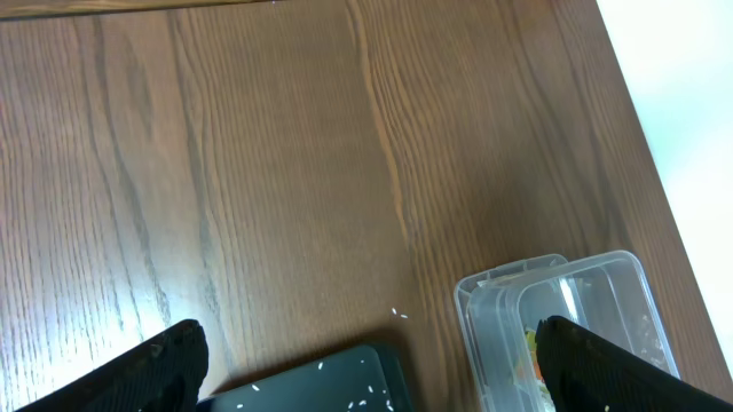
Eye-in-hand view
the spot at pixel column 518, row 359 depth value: 31.3 centimeters.
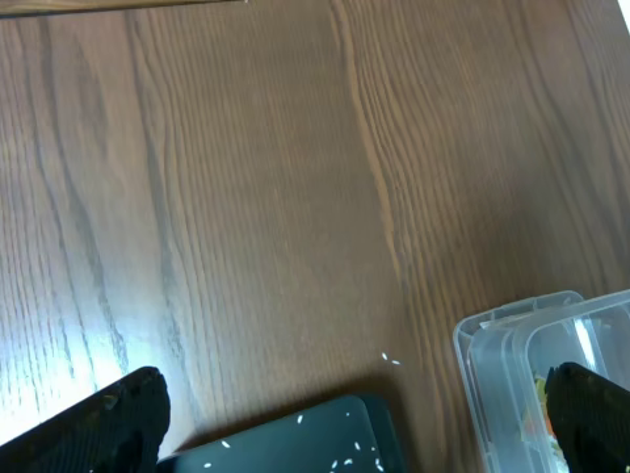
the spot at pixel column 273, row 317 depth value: 36.9 centimeters.
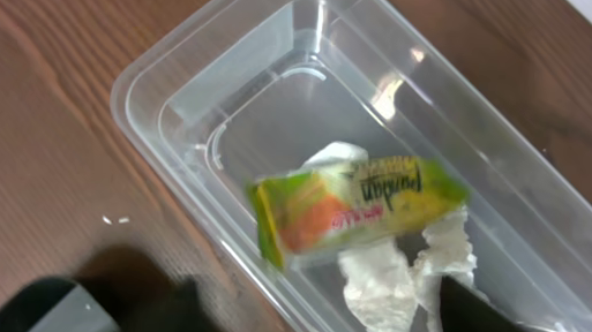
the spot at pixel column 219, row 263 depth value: 26.1 centimeters.
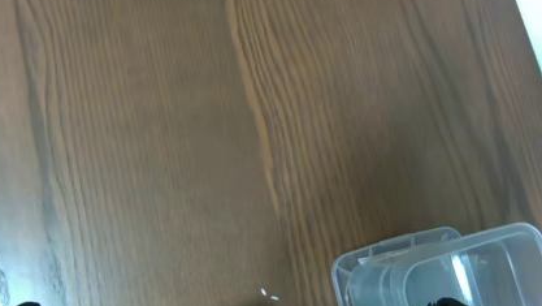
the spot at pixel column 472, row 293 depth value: 41.4 centimeters.
